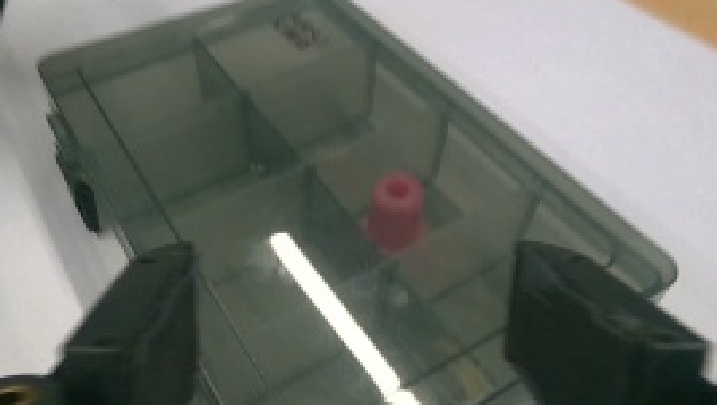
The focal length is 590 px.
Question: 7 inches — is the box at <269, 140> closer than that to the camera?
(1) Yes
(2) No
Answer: 2

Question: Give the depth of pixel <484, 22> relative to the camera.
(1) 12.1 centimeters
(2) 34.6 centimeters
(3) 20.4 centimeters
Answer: 2

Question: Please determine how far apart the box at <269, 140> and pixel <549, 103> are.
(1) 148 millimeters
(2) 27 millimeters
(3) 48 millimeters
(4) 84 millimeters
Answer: 1

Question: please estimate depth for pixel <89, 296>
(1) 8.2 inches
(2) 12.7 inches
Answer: 1

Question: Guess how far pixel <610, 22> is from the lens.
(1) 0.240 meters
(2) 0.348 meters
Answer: 2

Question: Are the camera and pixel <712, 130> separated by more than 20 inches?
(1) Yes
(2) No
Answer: 2

